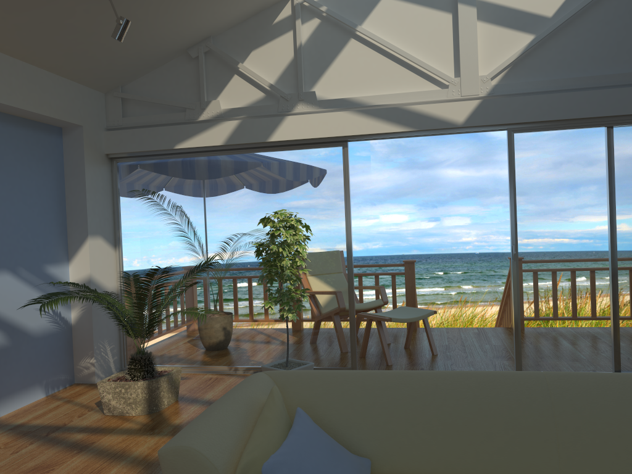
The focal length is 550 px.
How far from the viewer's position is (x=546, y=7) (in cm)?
425

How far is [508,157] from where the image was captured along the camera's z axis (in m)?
4.29

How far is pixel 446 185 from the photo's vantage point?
10830mm

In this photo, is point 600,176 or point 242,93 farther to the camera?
point 242,93

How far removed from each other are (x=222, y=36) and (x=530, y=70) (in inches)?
102

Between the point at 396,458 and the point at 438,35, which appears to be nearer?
the point at 396,458

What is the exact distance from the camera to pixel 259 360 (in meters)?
4.82

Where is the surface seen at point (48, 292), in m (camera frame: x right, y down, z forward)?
(-2.17, 0.45, 4.44)

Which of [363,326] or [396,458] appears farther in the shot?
[363,326]

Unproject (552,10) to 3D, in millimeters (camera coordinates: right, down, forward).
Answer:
(1835, -1754, 4244)

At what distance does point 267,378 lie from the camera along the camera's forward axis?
7.49 feet

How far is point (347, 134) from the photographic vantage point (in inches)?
177

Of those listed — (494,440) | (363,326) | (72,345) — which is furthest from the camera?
(363,326)

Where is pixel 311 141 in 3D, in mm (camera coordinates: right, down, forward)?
(-39, -806, 4594)

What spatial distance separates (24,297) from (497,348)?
4219 mm

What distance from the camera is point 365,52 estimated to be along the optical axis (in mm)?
4544

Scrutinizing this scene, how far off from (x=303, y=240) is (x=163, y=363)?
184 cm

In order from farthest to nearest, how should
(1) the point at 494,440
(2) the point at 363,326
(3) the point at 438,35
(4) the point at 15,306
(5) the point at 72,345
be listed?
(2) the point at 363,326 → (5) the point at 72,345 → (3) the point at 438,35 → (4) the point at 15,306 → (1) the point at 494,440

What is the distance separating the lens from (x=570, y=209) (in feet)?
13.9

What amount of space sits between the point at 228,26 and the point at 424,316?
10.3 feet

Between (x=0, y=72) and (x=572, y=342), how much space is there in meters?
4.62

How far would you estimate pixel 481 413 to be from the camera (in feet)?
6.64

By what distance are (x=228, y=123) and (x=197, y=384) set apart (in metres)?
2.22
